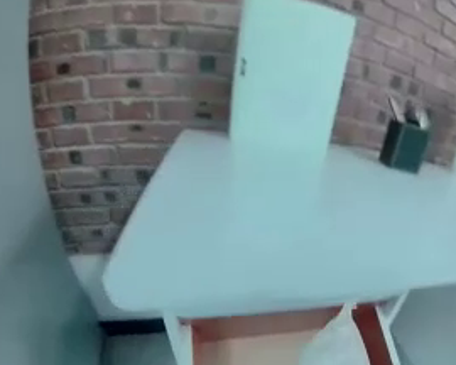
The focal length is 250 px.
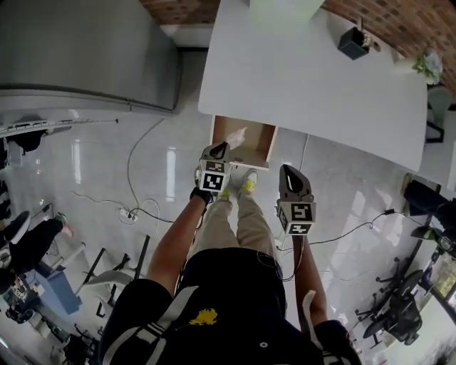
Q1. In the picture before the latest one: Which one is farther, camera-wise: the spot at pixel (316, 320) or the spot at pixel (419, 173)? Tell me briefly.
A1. The spot at pixel (419, 173), by depth.

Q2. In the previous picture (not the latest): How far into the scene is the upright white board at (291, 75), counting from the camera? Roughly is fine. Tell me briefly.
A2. Roughly 57cm from the viewpoint.

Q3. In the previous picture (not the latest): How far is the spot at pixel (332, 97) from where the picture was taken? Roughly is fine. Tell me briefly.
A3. Roughly 59cm.

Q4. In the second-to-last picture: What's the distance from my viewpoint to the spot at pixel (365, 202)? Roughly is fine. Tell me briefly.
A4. Somewhere near 35cm.

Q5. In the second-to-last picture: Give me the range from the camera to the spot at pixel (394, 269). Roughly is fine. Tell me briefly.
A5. It's 20cm away.

